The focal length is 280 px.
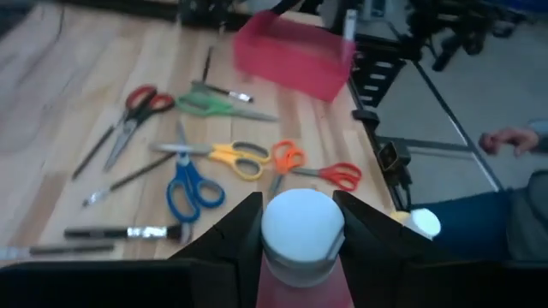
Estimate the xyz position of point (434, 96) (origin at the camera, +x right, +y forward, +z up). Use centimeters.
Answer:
(141.5, 245.6, 54.2)

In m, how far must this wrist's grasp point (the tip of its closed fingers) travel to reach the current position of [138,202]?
0.35

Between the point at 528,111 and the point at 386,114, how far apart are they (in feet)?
5.46

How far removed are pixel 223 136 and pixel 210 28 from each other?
0.39 metres

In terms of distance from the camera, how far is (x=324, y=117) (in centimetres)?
58.3

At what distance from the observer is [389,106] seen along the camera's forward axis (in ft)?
7.20

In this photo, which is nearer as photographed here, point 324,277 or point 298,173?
point 324,277

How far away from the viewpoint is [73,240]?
0.34 m

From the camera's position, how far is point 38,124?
432mm

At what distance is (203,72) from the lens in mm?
599

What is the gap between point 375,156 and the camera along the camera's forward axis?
0.54 m

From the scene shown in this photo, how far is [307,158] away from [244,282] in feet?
1.43

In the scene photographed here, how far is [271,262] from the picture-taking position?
95mm

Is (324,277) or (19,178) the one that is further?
(19,178)

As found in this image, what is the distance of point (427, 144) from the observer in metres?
1.99

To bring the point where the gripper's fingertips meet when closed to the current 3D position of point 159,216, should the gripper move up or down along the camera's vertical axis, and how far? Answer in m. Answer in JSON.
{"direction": "down", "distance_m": 0.063}

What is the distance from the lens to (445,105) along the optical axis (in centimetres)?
238.5

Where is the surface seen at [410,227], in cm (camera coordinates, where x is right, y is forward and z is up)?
(12.3, 25.2, -6.4)

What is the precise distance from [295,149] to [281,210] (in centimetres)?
40.8

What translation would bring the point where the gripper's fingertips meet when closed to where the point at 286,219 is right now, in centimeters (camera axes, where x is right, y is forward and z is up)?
(-0.7, -1.7, -0.2)

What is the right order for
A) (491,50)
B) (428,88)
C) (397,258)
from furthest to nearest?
(491,50) > (428,88) > (397,258)

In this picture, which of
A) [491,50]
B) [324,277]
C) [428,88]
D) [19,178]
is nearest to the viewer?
[324,277]

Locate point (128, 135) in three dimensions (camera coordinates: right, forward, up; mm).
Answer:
(-239, 449, 35)

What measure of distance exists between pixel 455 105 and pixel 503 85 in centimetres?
99.4

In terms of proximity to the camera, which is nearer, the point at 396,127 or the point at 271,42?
the point at 271,42

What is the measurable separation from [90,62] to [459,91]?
9.751 feet

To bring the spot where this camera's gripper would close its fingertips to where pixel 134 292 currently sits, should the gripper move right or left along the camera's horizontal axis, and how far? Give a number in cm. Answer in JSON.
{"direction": "left", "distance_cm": 2.8}
